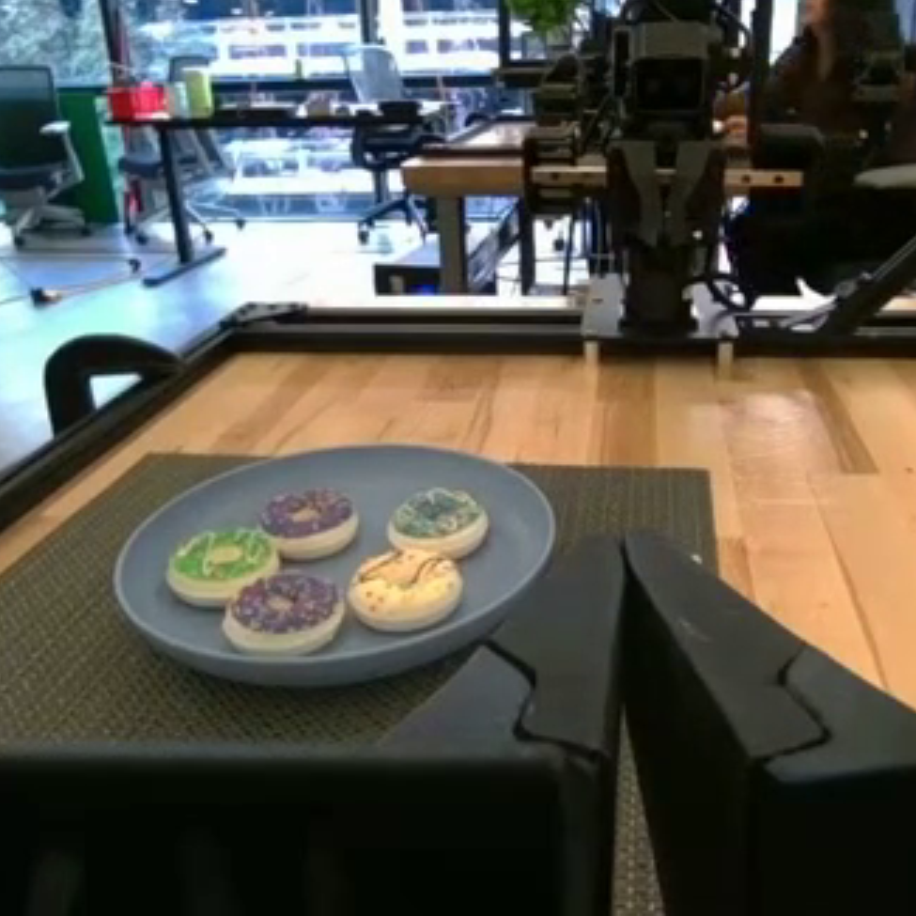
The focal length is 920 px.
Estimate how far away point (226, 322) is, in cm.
79.2
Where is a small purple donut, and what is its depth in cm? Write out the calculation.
Position in the image: (305, 511)
Edge pixels: (260, 521), (351, 506)
Size in the image = √((351 - 260)² + (521 - 506)²) = 92 px
Real size ≈ 4.6 cm
Distance = focal length × real size / size in the image = 920 × 4.6 / 92 = 46.0 cm
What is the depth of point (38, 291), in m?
3.95
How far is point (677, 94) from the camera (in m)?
0.57
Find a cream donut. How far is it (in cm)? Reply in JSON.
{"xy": [438, 520], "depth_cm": 45.4}
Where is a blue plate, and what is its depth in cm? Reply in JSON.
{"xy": [376, 474], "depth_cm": 50.9}
